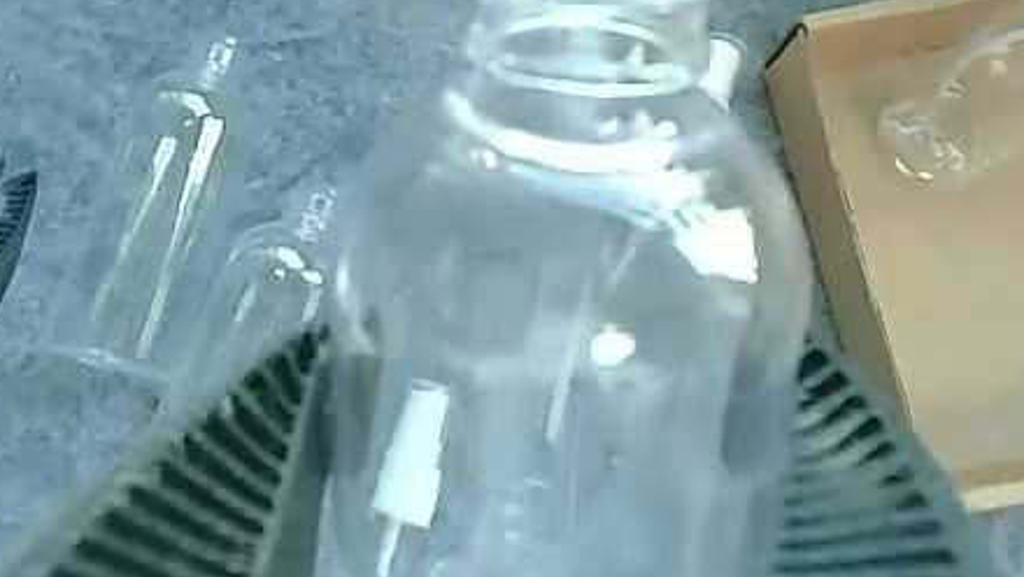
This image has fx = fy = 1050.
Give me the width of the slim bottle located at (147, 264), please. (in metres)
Maybe 0.043m.

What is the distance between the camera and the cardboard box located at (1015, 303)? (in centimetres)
Roughly 34.7cm.

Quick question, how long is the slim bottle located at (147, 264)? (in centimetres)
Probably 11.7cm.

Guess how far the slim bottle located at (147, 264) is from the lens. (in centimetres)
34.3cm, roughly.

